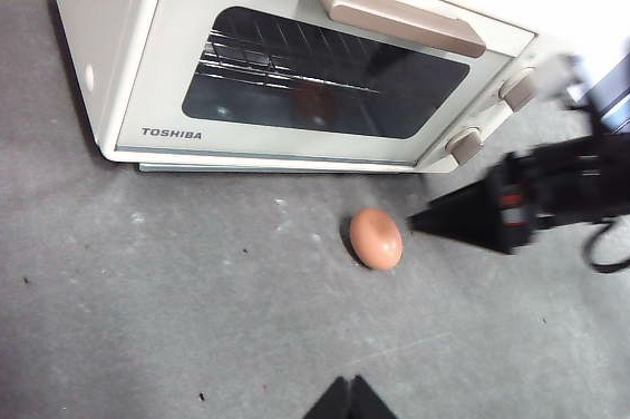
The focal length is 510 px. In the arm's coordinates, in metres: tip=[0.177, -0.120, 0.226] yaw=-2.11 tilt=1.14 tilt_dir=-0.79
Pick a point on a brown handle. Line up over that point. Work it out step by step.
Brown handle: at (388, 17)
Going straight down, the gripper lands: below the picture
Offset right in the picture ≈ 0.025 m
Offset up in the picture ≈ 0.243 m
Picture right, in the arm's axes = (cos(yaw), sin(yaw)) = (cos(-2.11), sin(-2.11)) = (-0.513, -0.858)
Picture up, in the arm's axes = (-sin(yaw), cos(yaw)) = (0.858, -0.513)
Move = offset right · picture right + offset up · picture up = 0.025 · (-0.513, -0.858) + 0.243 · (0.858, -0.513) = (0.196, -0.146) m
Goal = tip + move = (0.177, -0.120) + (0.196, -0.146) = (0.373, -0.266) m
Distance to move = √(0.196² + (-0.146)²) = 0.244 m
Lined up to begin with (within 0.02 m)? 0.244 ≥ 0.02, so no
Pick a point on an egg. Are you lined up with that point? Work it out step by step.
Egg: at (376, 236)
Going straight down, the gripper lands: below the picture
Offset right in the picture ≈ 0.119 m
Offset up in the picture ≈ 0.262 m
Picture right, in the arm's axes = (cos(yaw), sin(yaw)) = (cos(-2.11), sin(-2.11)) = (-0.513, -0.858)
Picture up, in the arm's axes = (-sin(yaw), cos(yaw)) = (0.858, -0.513)
Move = offset right · picture right + offset up · picture up = 0.119 · (-0.513, -0.858) + 0.262 · (0.858, -0.513) = (0.164, -0.237) m
Goal = tip + move = (0.177, -0.120) + (0.164, -0.237) = (0.341, -0.357) m
Distance to move = √(0.164² + (-0.237)²) = 0.288 m
Lined up (within 0.02 m)? 0.288 ≥ 0.02, so no
